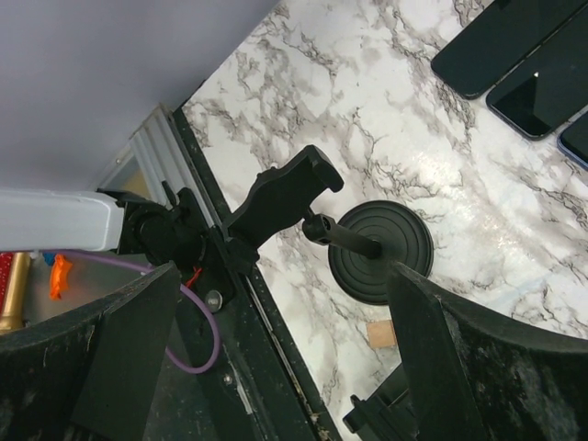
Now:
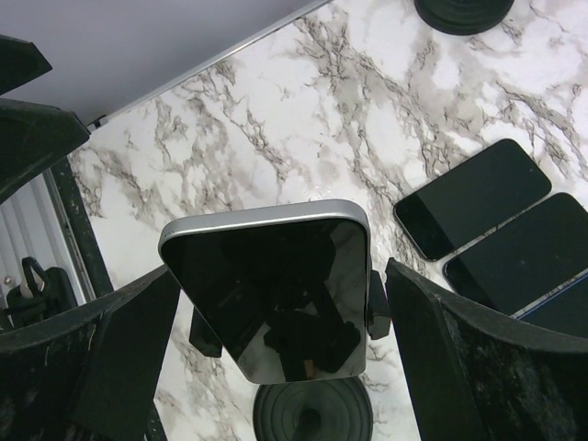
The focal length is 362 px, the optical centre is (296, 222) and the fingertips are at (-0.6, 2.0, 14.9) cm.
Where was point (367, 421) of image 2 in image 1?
[424, 245]
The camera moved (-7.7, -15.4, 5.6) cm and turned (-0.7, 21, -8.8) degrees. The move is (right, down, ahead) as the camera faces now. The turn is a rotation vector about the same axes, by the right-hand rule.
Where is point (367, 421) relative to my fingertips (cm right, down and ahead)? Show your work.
Match in image 1: (424, 245)
Lens distortion: small
With the camera's turn undone = (424, 245) rotated by (0.7, -21, 8.8) degrees = (282, 248)
Parallax in y = 248 - 421 = -173 px
Pixels from centre = 248 - 222 = 26 px
Depth = (focal length * move down - pixels from centre * move ahead) / parallax = (362 * (-15.4) - 26 * 5.6) / (-173) = (-5574.8 - 145.6) / (-173) = -5720.4 / (-173) = 33.1 cm
Right of the camera ≈ 6.5 cm
Down from the camera ≈ 18.4 cm
Offset = (right, down, depth) - fingertips = (6.5, 18.4, 33.1) - (-0.6, 2.0, 14.9) = (7.1, 16.4, 18.2) cm
Between the fingers? no
